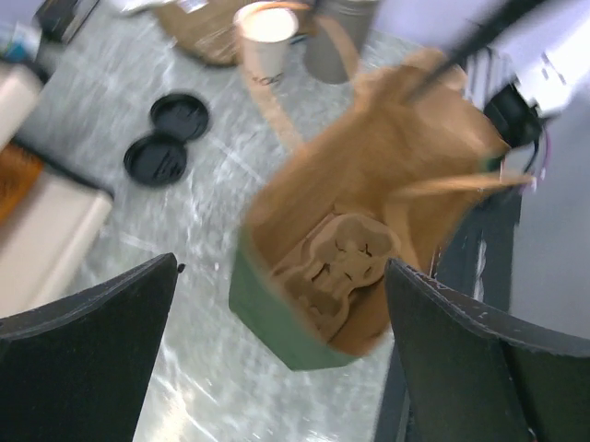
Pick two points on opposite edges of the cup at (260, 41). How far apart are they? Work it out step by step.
Physical size: about 7.8 cm
Edge pixels: (236, 34), (285, 49)
Size in pixels = sqrt((285 - 236)^2 + (49 - 34)^2) = 51 px
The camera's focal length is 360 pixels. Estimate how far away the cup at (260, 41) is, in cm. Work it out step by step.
Distance from the camera = focal length * physical size / size in pixels = 360 * 7.8 / 51 = 55.1 cm
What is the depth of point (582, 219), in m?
0.598
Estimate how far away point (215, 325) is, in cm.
45.2
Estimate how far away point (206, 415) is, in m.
0.408
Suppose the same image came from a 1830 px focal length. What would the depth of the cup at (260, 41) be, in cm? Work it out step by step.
Distance from the camera = focal length * physical size / size in pixels = 1830 * 7.8 / 51 = 279.9 cm
